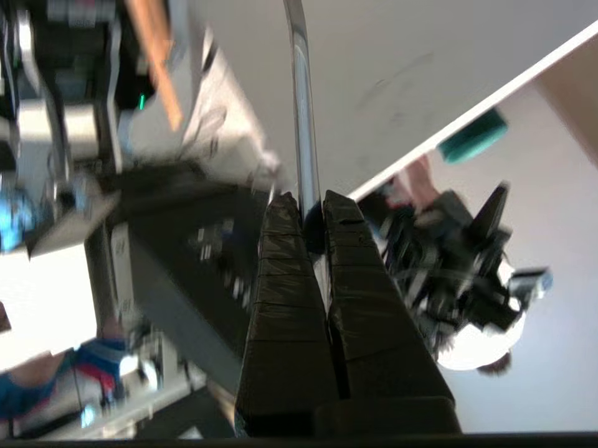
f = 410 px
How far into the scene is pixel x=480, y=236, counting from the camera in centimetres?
About 55.2 cm.
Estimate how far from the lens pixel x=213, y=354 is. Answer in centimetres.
About 35.8 cm.
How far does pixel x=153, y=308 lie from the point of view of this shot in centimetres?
About 43.2 cm.
